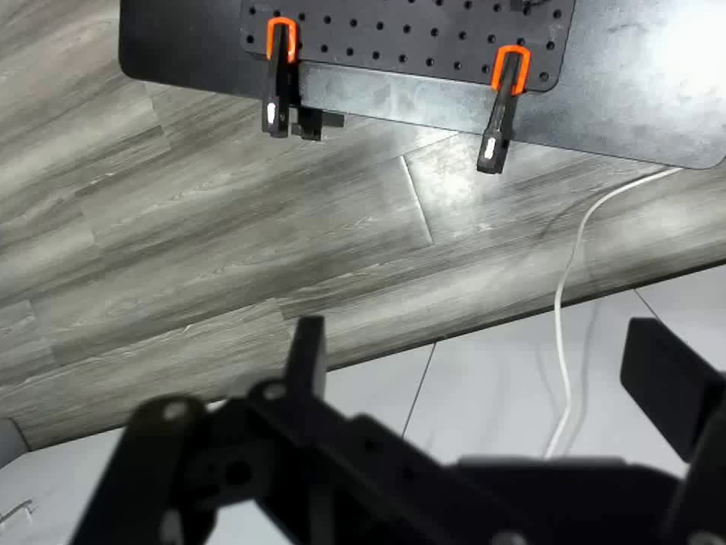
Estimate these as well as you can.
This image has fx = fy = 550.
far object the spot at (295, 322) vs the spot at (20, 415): The spot at (20, 415).
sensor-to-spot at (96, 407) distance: 1.94 metres.
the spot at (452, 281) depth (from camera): 1.50 metres.
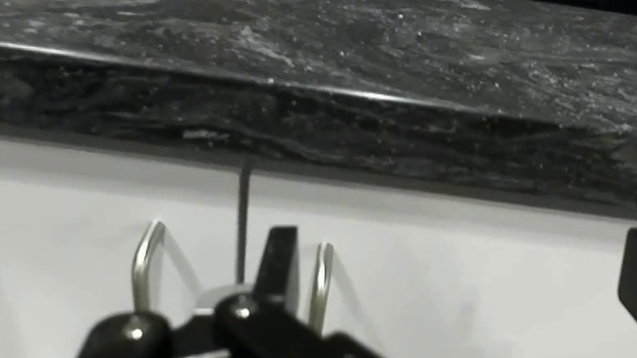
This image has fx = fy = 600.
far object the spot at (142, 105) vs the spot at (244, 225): The spot at (244, 225).
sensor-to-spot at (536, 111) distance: 0.25 metres.
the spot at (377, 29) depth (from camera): 0.32 metres.
